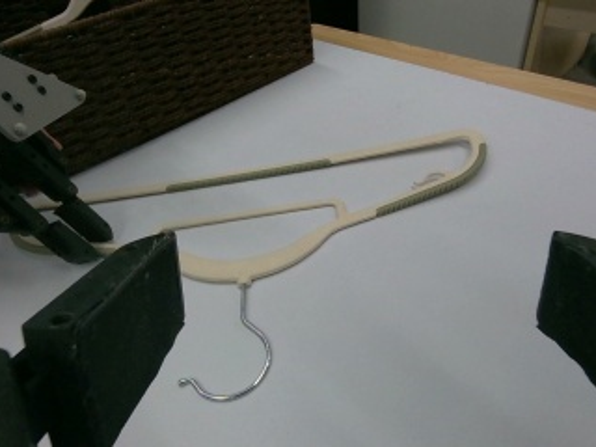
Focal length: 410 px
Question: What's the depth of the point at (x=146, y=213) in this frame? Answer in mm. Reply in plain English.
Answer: In this image, the depth of the point at (x=146, y=213) is roughly 348 millimetres.

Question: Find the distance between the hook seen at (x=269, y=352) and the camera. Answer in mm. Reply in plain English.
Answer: Looking through the camera, the hook seen at (x=269, y=352) is about 232 millimetres away.

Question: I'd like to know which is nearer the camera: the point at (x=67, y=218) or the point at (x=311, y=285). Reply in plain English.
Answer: Between the point at (x=67, y=218) and the point at (x=311, y=285), the one more in the foreground is the point at (x=311, y=285).

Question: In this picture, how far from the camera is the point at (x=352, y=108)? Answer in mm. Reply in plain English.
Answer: The z-distance from the camera to the point at (x=352, y=108) is 429 millimetres.

